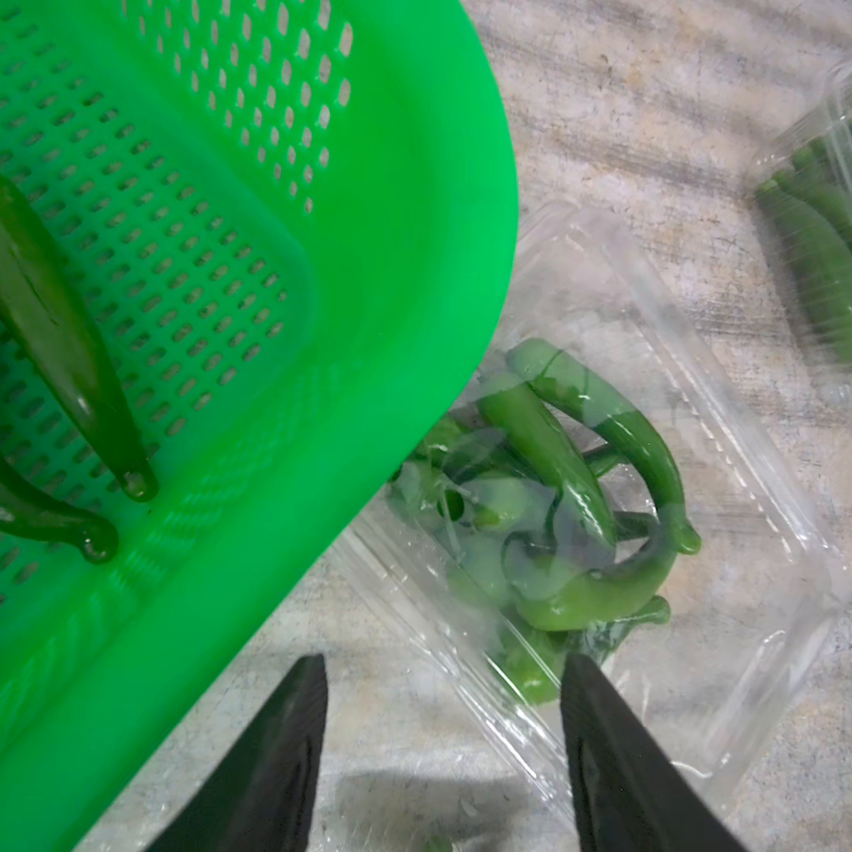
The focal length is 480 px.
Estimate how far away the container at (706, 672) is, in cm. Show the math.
Actual span: about 19.6 cm
Edges: (445, 673), (747, 408)
Apparent span = sqrt((747 - 445)^2 + (673 - 408)^2) = 402 px
Depth = focal length * actual span / apparent span = 480 * 19.6 / 402 = 23.4 cm
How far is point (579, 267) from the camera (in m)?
0.225
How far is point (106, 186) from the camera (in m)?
0.163
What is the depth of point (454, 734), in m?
0.191
